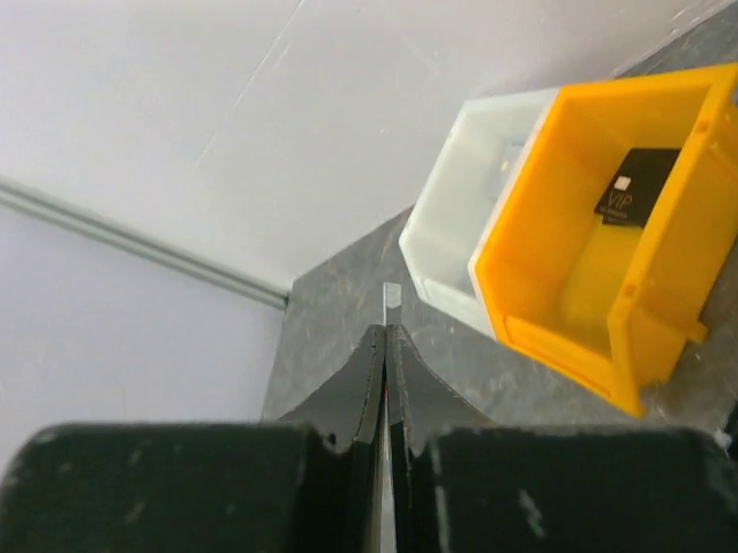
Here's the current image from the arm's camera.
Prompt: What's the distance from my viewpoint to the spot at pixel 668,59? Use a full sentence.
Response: The camera is separated from the spot at pixel 668,59 by 36.8cm.

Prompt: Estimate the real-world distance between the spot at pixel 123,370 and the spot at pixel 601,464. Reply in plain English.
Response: Straight-line distance, the spot at pixel 123,370 to the spot at pixel 601,464: 82.6cm.

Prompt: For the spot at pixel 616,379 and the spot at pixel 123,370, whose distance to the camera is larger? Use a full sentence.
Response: Of the spot at pixel 616,379 and the spot at pixel 123,370, the one farther from the camera is the spot at pixel 123,370.

